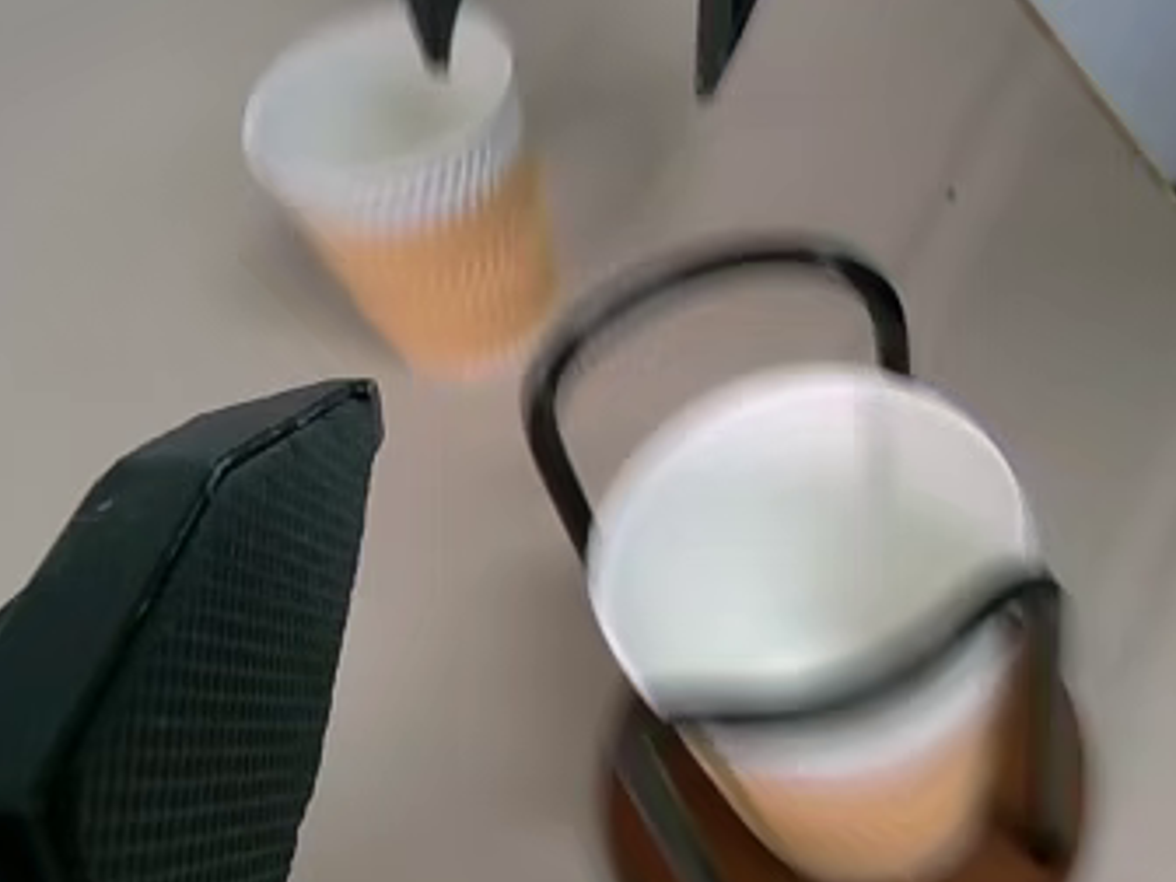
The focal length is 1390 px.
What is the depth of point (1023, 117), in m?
0.409
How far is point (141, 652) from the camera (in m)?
0.066
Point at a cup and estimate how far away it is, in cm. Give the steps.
Position in the image: (400, 169)
Endpoints: (296, 220), (535, 166)
Size in the image = √((535 − 296)² + (220 − 166)²) = 245 px
Real size ≈ 6.1 cm
Distance = focal length × real size ÷ size in the image = 1390 × 6.1 ÷ 245 = 34.6 cm
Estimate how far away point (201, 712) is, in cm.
7.1
